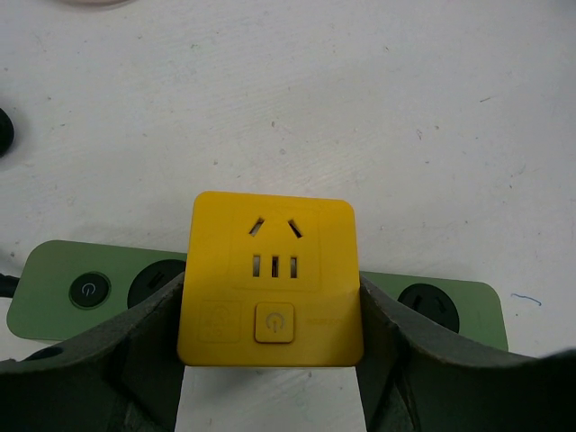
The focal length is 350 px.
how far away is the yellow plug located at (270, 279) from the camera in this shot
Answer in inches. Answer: Estimated at 4 inches.
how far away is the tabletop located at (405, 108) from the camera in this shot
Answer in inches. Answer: Estimated at 10 inches.
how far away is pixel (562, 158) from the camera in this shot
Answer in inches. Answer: Estimated at 10 inches.
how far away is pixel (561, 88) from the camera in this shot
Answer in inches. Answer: Estimated at 11 inches.
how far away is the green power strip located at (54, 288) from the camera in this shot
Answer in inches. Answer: Estimated at 6 inches.
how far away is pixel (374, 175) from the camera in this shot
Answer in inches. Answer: Estimated at 9 inches.
